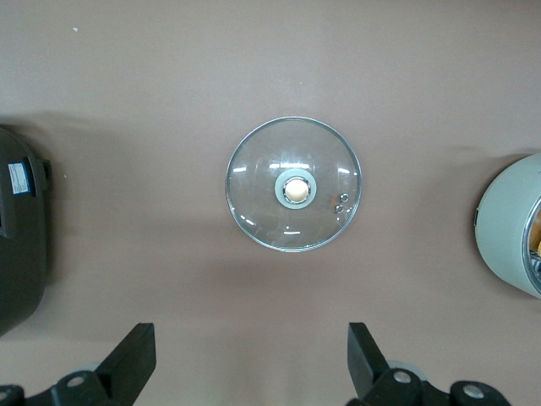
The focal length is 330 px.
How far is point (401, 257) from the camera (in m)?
0.604
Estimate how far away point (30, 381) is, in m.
0.641
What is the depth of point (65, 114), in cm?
55.4
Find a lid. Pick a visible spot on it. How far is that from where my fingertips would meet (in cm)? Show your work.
Where the fingertips would meet: at (252, 330), depth ≈ 16.4 cm
Lid: at (293, 178), depth ≈ 55.2 cm
Ahead = object depth - fingertip depth = 55.2 - 16.4 = 38.8 cm
Right of the fingertips ≈ 4.5 cm
Down from the fingertips ≈ -11.0 cm
Total distance = √(ahead² + right² + down²) = √(38.8² + 4.5² + (-11.0)²) = 40.6 cm
